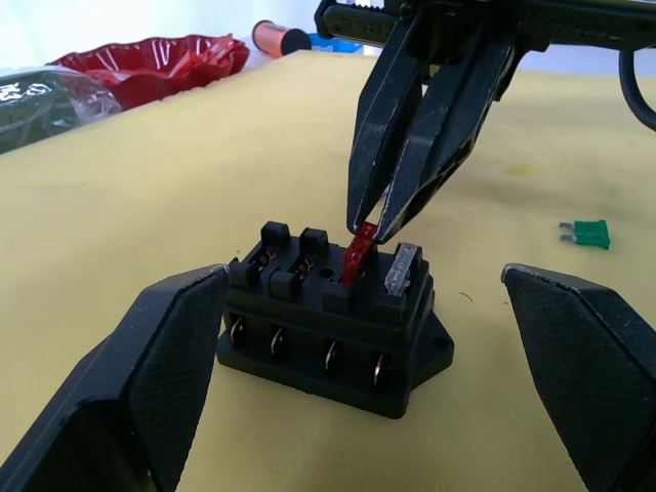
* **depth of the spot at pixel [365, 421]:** 123 mm
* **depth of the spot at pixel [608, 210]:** 204 mm
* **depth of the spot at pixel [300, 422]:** 124 mm
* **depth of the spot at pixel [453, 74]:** 121 mm
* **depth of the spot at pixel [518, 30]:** 123 mm
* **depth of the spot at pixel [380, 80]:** 129 mm
